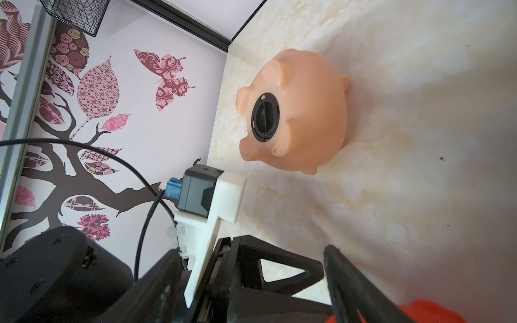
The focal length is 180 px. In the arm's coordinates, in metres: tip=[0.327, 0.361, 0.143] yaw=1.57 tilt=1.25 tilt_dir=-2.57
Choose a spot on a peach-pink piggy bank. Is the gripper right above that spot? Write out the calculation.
Peach-pink piggy bank: pixel (291, 104)
Going straight down, the gripper lands at: (379, 257)
Error right in the picture ≈ 0.009 m (as if seen from straight overhead; perspective puts the point's pixel left of the landing spot)
Error up in the picture ≈ 0.105 m
Picture right, in the arm's axes = (cos(yaw), sin(yaw)) = (cos(1.57), sin(1.57)) = (0.001, 1.000)
Picture up, in the arm's axes = (-sin(yaw), cos(yaw)) = (-1.000, 0.001)
Move = error right · picture right + error up · picture up = 0.009 · (0.001, 1.000) + 0.105 · (-1.000, 0.001) = (-0.105, 0.009) m
Target = tip + move = (0.327, 0.361) + (-0.105, 0.009) = (0.222, 0.370) m
Distance to move = √((-0.105)² + 0.009²) = 0.105 m
Lined up (within 0.02 m)? 0.105 ≥ 0.02, so no
